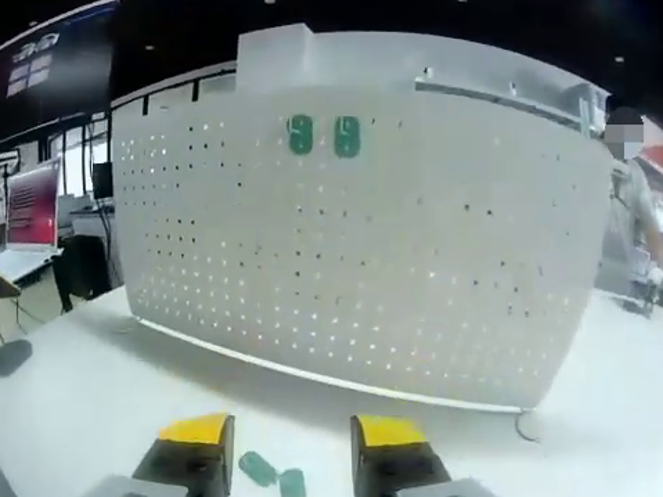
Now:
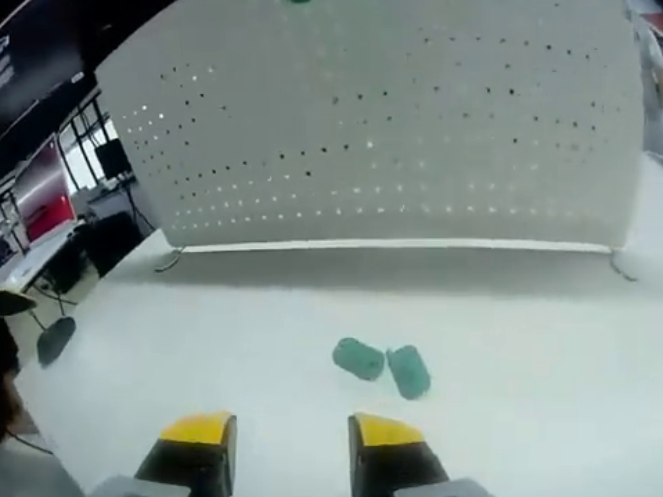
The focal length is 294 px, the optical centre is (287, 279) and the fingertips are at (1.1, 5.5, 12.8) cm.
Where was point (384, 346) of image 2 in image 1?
[278, 466]
